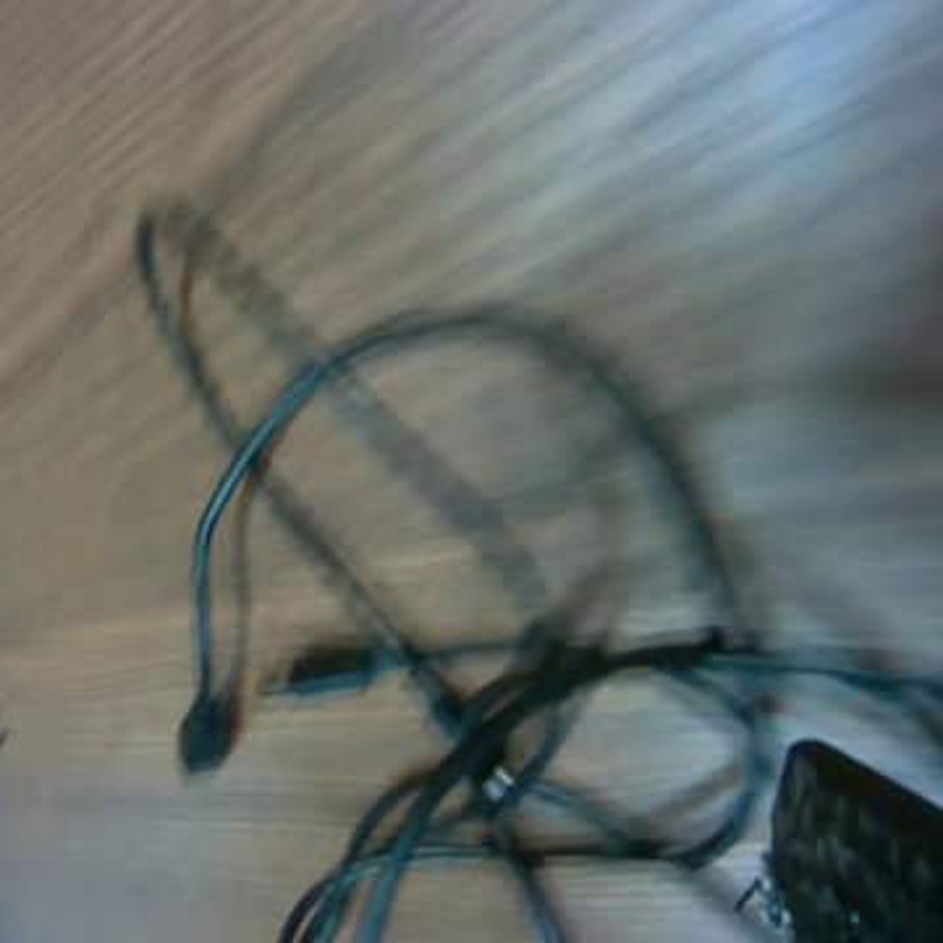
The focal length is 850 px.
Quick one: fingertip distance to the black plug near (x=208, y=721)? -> ~22.1 cm
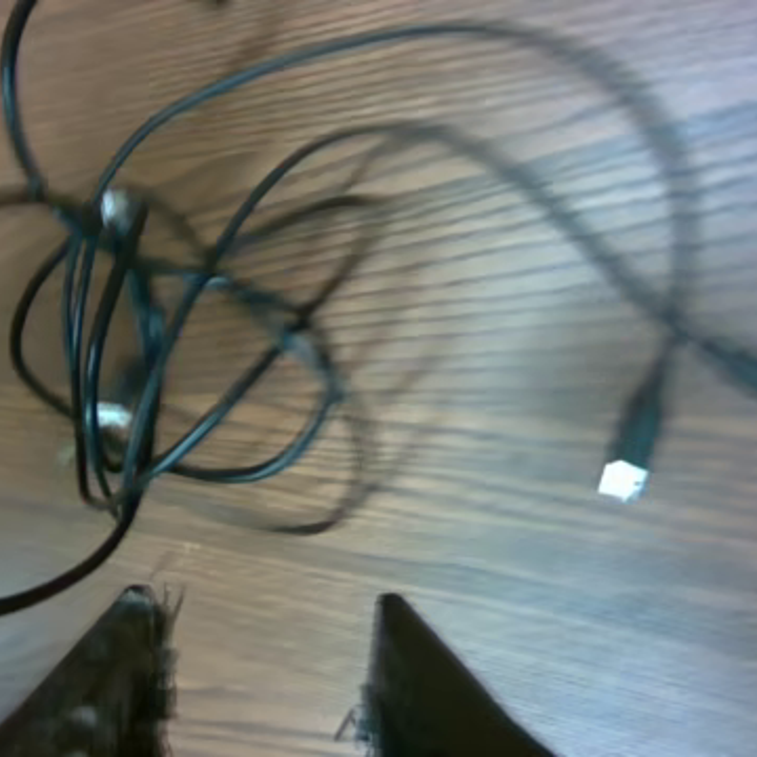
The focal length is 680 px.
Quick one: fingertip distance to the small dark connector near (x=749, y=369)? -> ~23.0 cm
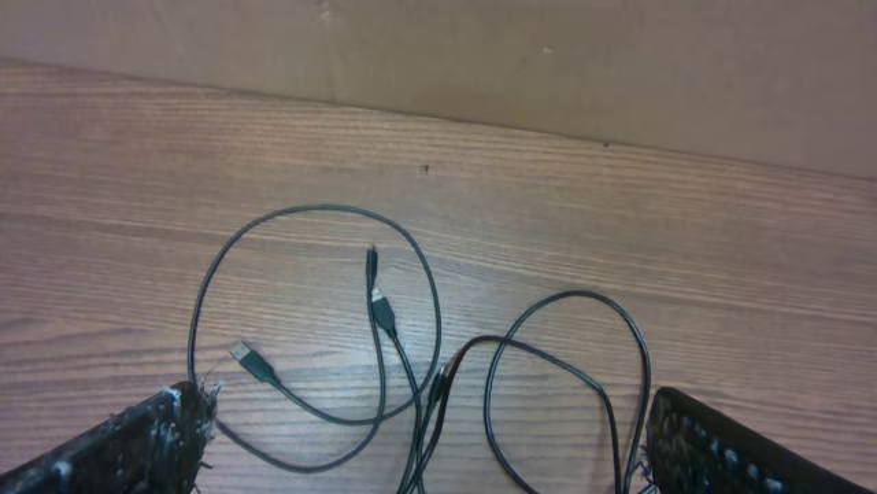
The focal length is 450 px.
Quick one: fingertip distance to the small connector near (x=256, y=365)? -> ~32.7 cm
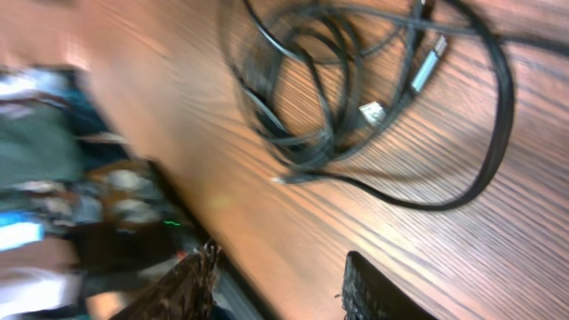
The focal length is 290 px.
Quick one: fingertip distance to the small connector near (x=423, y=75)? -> ~13.1 cm
